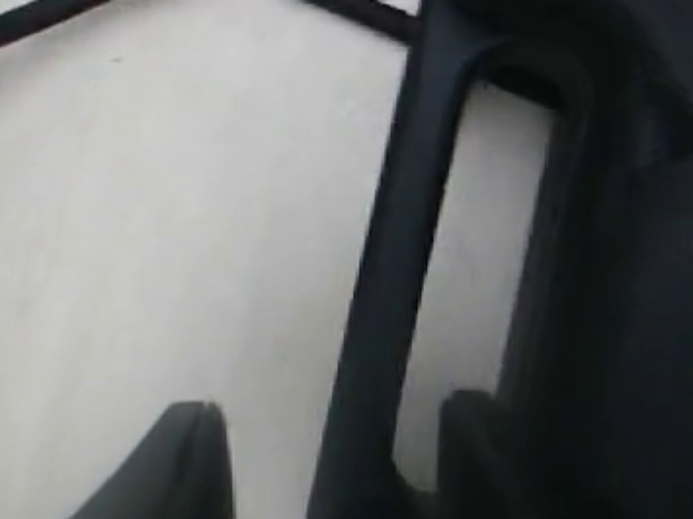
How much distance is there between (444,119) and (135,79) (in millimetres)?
90

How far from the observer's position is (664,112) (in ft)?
0.581

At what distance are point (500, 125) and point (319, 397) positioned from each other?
0.079 metres

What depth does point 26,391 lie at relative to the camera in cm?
23.6

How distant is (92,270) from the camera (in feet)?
0.779

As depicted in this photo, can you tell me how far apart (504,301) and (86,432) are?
0.106m

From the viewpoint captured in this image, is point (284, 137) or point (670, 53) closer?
point (670, 53)

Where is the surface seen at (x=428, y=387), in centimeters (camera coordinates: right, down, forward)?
(2.0, 3.1, 23.0)

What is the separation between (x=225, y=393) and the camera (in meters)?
0.233

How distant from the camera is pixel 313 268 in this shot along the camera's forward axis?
0.766 ft

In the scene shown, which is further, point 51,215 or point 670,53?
point 51,215

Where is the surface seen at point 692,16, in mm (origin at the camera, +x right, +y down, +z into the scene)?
(62, -44, 176)

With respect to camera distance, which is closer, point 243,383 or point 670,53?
point 670,53

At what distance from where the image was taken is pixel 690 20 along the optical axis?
0.176 metres

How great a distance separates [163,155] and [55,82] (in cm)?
3.3

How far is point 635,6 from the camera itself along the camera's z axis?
0.176 metres

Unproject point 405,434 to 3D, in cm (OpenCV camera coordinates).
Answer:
(1.4, 4.2, 22.9)

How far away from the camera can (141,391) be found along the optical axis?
234 millimetres

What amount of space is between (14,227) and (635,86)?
151mm

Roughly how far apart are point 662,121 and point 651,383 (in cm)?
4.8

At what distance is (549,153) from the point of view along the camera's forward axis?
22.6 centimetres
